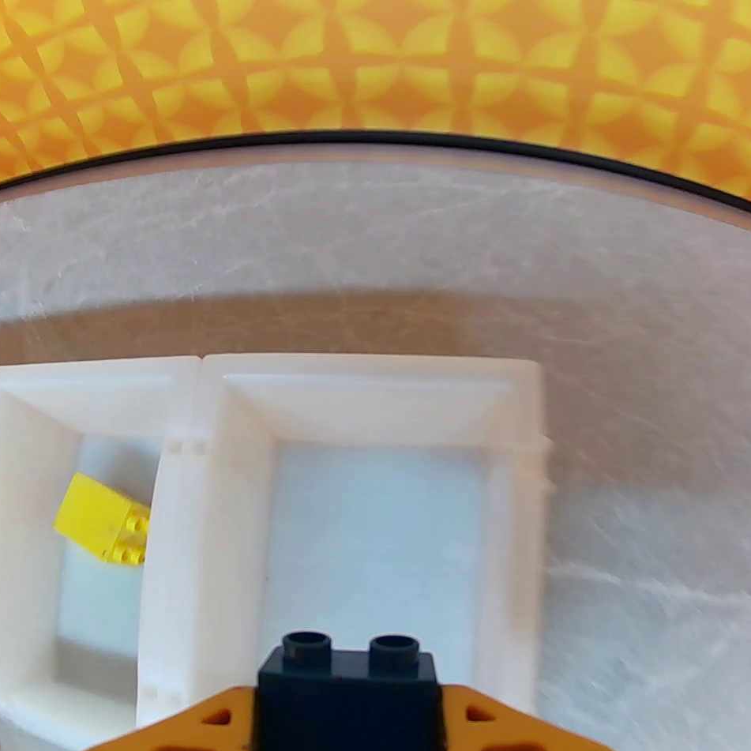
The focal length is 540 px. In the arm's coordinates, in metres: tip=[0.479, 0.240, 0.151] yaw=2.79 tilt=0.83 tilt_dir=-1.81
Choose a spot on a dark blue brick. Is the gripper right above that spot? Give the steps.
Dark blue brick: pixel (347, 670)
Where the gripper would land: (347, 697)
Offset right in the picture ≈ 0.001 m
Offset up in the picture ≈ 0.006 m
Picture right, in the arm's axes = (cos(yaw), sin(yaw)) = (cos(2.79), sin(2.79)) = (-0.939, 0.344)
Picture up, in the arm's axes = (-sin(yaw), cos(yaw)) = (-0.344, -0.939)
Move = offset right × picture right + offset up × picture up = 0.001 × (-0.939, 0.344) + 0.006 × (-0.344, -0.939) = (-0.003, -0.005) m
New position = tip + move = (0.479, 0.240) + (-0.003, -0.005) = (0.476, 0.235) m
Length of the move = √((-0.003)² + (-0.005)²) = 0.006 m
Lined up (within 0.02 m)? 0.006 < 0.02, so yes
